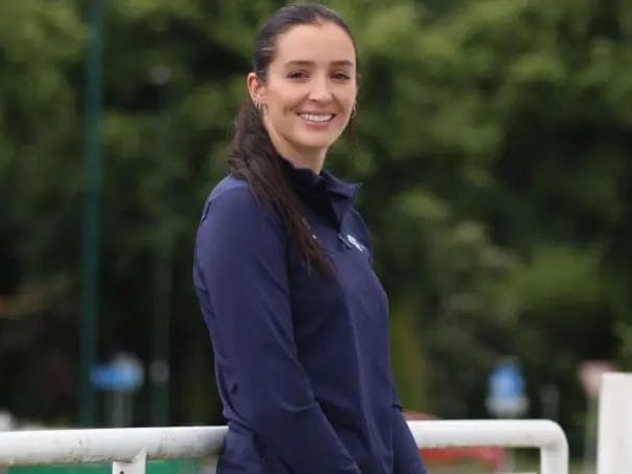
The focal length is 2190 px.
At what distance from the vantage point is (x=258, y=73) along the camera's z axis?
154 inches

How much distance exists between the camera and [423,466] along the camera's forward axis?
13.2ft

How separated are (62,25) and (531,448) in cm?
3077

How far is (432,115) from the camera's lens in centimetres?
3604

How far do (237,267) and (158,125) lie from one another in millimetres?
33748

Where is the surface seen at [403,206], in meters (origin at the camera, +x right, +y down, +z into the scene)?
(1.43, -0.49, 35.66)

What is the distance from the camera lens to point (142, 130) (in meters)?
37.1

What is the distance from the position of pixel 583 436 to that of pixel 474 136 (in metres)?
8.13

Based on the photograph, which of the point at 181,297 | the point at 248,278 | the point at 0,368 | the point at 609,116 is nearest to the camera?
the point at 248,278

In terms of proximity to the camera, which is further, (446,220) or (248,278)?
(446,220)

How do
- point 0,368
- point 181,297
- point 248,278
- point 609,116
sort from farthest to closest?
point 0,368 > point 181,297 > point 609,116 > point 248,278

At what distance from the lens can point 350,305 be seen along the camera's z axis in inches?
147

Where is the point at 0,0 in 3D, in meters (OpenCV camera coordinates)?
(-4.79, -3.59, 33.21)

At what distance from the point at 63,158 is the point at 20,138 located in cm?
303

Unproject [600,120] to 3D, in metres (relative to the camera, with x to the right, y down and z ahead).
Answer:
(4.43, -1.81, 34.04)

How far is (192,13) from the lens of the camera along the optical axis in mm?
37244

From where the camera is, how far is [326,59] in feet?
12.5

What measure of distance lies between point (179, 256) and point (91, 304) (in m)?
4.12

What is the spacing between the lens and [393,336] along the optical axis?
38254mm

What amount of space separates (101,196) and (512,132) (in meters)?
7.43

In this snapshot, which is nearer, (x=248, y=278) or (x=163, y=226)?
(x=248, y=278)

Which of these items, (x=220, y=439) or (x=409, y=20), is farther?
(x=409, y=20)

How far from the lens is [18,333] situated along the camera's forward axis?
49887 millimetres
